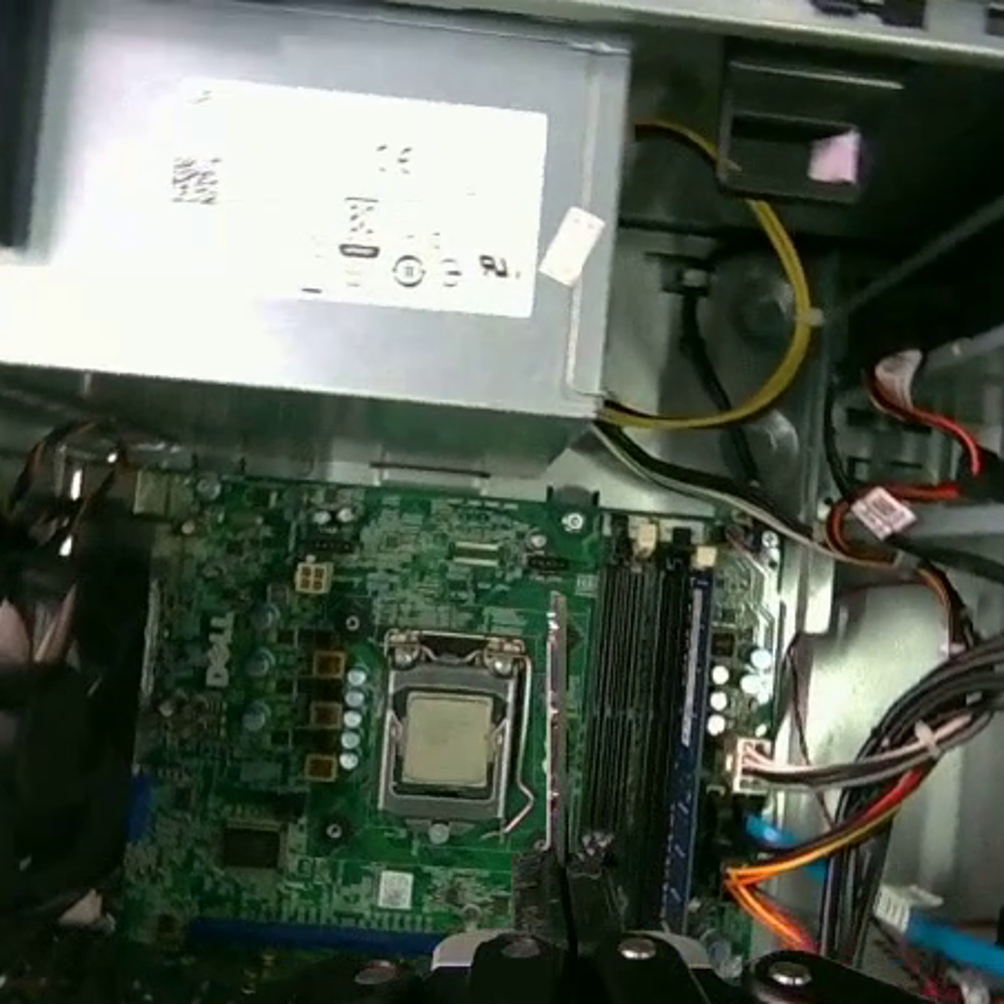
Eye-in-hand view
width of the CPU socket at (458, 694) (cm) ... 4.9
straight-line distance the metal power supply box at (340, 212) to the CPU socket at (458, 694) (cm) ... 18.3
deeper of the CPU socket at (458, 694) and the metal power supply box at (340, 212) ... CPU socket
